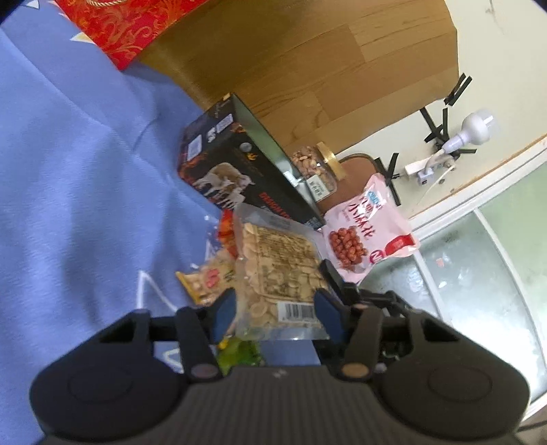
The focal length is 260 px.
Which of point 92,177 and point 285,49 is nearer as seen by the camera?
point 92,177

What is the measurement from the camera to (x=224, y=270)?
19.9 centimetres

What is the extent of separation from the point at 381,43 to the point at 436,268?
2.145 feet

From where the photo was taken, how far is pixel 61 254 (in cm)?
9.6

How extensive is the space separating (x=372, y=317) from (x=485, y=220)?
2.795 ft

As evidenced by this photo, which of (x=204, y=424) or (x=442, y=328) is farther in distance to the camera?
(x=442, y=328)

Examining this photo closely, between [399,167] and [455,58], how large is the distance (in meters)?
0.33

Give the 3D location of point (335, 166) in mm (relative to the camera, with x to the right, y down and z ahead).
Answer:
(104, -127, 458)

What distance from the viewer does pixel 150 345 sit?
0.07 meters

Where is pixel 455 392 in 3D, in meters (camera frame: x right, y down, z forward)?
(0.044, 0.040, 0.043)

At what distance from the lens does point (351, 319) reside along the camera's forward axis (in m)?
0.09

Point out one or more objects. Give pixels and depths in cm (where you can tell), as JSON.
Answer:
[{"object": "yellow snack packet", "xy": [204, 280], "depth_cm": 18.1}, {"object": "blue sheet", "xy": [61, 239], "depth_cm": 9.9}, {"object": "wooden headboard", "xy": [307, 61], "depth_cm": 36.1}, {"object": "clear bag", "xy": [280, 270]}, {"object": "red gift bag", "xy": [119, 30]}, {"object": "bed", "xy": [68, 178], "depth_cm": 11.4}]

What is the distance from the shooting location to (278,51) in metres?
0.34

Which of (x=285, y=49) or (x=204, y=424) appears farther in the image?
(x=285, y=49)

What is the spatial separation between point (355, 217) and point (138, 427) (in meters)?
0.60

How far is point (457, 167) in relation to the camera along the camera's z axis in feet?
2.09

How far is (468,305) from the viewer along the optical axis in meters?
0.58

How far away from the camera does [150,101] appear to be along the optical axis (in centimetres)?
23.6
